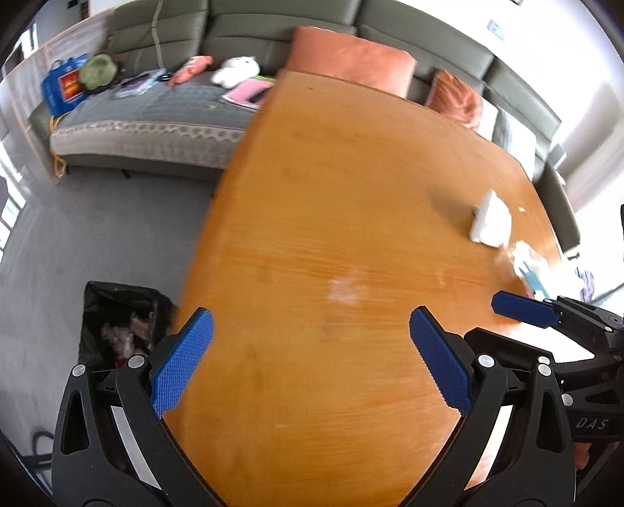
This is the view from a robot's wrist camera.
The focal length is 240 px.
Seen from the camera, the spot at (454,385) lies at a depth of 0.063 m.
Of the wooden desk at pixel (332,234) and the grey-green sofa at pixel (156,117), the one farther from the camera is the grey-green sofa.
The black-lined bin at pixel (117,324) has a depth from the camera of 0.626 m.
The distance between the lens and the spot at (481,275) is 0.264 m.
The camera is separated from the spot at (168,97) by 0.696 m.
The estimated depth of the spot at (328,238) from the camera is 0.240 m.
